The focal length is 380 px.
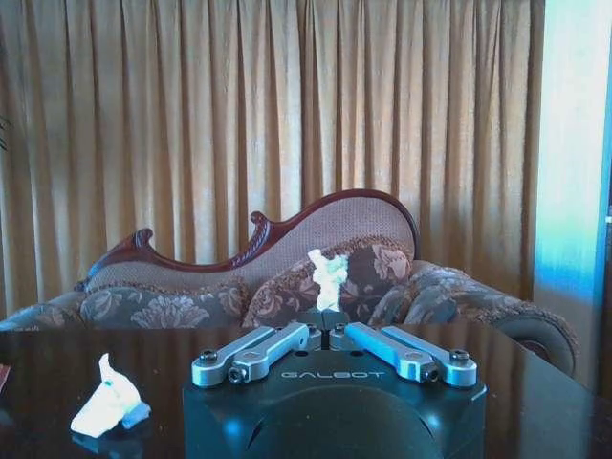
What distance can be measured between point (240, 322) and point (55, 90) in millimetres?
1877

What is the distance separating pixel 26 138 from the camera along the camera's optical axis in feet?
7.51

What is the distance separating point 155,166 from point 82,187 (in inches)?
19.00

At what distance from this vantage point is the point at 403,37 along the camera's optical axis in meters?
2.37

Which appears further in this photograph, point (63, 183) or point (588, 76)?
point (63, 183)

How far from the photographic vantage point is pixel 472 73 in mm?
2406

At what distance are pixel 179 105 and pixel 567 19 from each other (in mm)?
2131

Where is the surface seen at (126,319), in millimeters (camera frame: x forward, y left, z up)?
(1550, 728, -365)

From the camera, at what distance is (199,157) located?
2.34 m

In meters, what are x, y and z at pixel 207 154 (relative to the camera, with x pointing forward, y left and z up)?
(2.334, 0.584, 0.486)

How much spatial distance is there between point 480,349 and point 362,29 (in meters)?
2.30

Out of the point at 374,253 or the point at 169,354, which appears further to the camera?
the point at 374,253

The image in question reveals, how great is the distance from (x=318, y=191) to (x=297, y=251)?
0.73 meters

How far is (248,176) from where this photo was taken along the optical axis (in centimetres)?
237.2

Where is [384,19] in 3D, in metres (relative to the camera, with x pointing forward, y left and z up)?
(2.355, -0.527, 1.350)

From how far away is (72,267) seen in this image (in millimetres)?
2398

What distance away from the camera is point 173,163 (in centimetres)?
233.8

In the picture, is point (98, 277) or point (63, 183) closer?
point (98, 277)

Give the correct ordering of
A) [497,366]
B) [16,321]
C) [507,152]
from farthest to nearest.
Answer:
[507,152] → [16,321] → [497,366]

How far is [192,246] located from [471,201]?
185.0cm

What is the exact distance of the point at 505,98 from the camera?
2432 mm

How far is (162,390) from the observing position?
475mm

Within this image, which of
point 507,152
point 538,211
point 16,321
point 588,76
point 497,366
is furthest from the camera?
point 507,152
